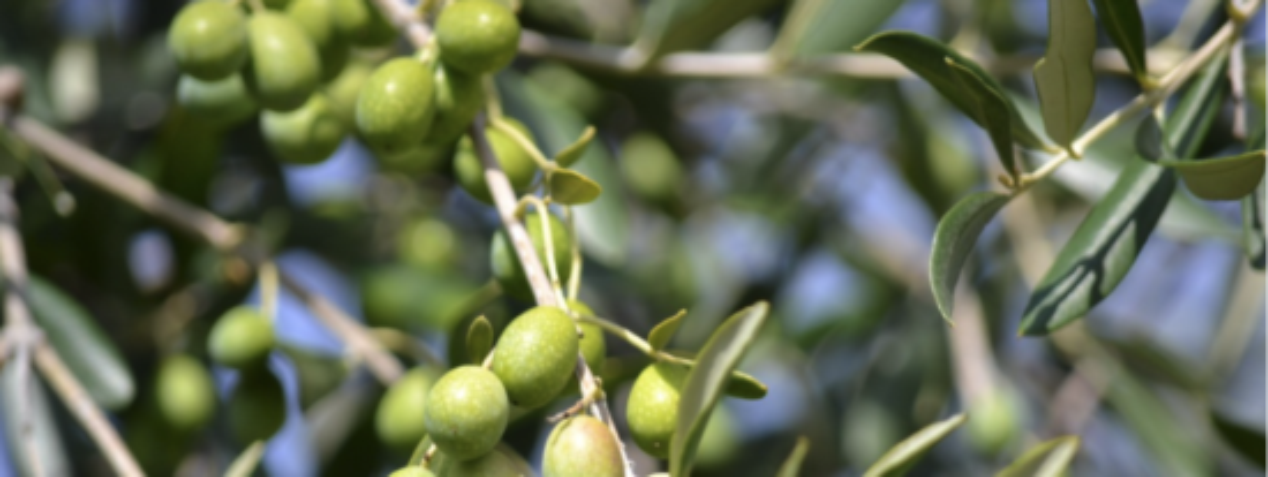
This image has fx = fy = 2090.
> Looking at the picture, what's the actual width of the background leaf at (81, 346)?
0.5 inches wide.
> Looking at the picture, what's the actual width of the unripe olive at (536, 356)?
0.7 inches wide.
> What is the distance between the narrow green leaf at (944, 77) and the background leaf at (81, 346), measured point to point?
~10.2 inches
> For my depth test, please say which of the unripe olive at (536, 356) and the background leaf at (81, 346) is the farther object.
The background leaf, it's more distant.
